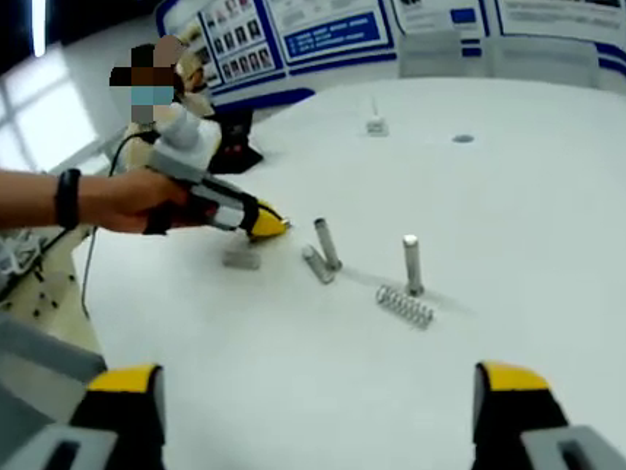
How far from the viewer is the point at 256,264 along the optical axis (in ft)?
1.14

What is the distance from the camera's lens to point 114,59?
3.17 meters

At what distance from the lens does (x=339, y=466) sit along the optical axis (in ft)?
0.51

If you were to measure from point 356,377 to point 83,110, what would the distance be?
460.4 cm

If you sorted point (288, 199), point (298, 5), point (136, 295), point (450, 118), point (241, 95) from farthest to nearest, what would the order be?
point (241, 95)
point (298, 5)
point (450, 118)
point (288, 199)
point (136, 295)

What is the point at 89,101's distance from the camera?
3.08 meters

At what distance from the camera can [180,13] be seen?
9.939ft

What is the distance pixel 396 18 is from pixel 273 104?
5.724 feet

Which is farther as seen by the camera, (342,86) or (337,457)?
(342,86)

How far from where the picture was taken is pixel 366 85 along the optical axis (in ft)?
3.44

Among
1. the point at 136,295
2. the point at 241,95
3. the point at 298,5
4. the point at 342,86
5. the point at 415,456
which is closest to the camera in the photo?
the point at 415,456

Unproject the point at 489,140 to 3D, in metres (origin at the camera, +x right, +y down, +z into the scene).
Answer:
(0.301, -0.159, 0.443)

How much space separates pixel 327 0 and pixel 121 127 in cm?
327.0

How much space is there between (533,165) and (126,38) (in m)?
5.01

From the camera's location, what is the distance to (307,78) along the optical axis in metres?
2.67

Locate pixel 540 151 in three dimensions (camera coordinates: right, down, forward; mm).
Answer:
(360, -130, 375)

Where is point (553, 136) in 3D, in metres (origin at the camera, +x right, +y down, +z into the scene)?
(0.427, -0.171, 0.400)

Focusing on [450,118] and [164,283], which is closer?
[164,283]

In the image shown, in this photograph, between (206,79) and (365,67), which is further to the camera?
(206,79)

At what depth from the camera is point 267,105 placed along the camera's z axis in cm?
324.8

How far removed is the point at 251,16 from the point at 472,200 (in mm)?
3188

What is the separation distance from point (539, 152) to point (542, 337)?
0.34 metres

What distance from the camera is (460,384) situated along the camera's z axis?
0.17 metres
